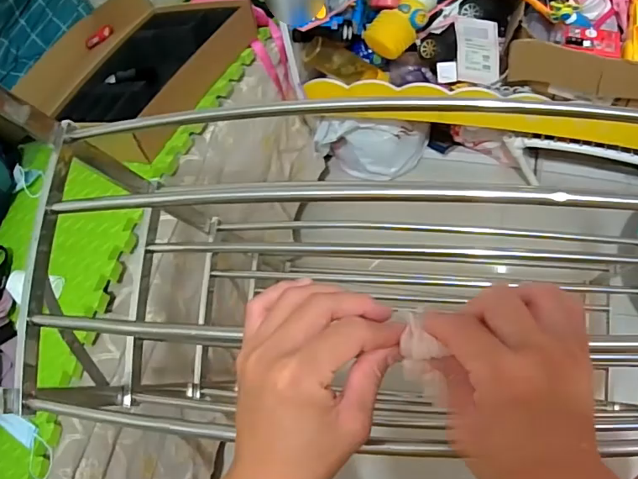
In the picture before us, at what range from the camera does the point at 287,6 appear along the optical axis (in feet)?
3.23

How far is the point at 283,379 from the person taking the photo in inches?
9.15

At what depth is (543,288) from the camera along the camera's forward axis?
242mm

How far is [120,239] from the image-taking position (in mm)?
732

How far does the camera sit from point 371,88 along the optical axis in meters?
1.03

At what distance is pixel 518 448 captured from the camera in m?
0.20

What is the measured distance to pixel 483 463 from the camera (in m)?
0.21

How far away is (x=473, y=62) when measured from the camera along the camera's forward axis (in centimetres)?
98.7

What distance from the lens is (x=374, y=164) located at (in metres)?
1.28
